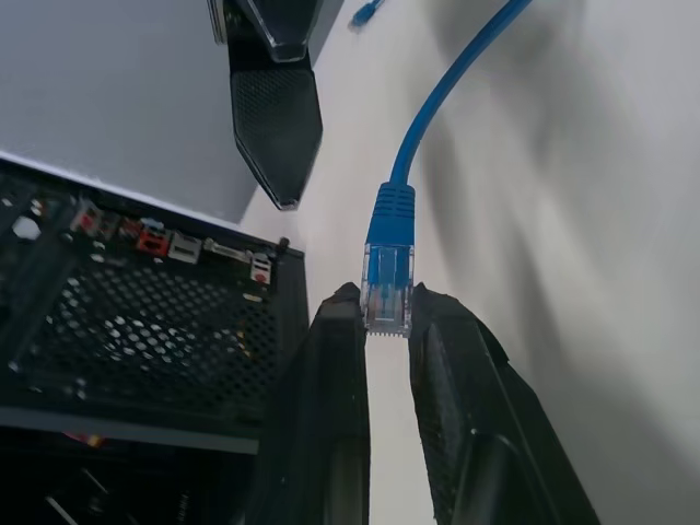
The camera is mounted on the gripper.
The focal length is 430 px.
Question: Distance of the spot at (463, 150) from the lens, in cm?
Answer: Approx. 18.8 cm.

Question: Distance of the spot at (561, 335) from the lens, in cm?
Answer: Approx. 12.3 cm.

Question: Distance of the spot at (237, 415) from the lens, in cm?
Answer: Approx. 22.7 cm.

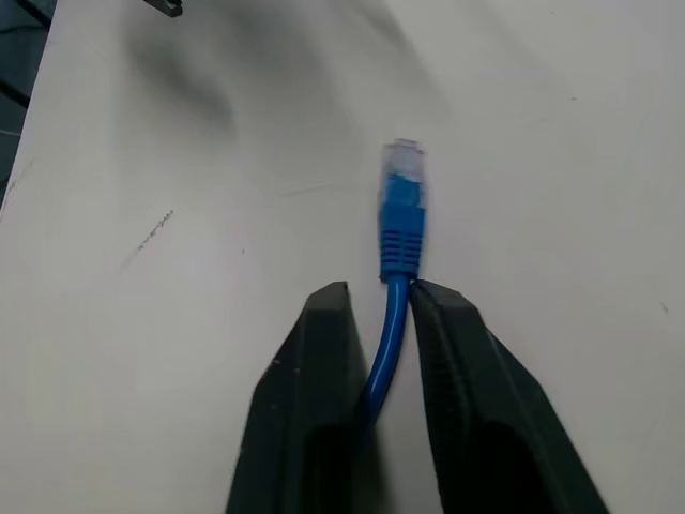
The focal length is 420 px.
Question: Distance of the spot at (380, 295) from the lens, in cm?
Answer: Approx. 10.3 cm.

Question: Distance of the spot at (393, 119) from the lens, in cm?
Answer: Approx. 13.8 cm.

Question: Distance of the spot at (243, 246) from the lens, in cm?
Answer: Approx. 11.2 cm.

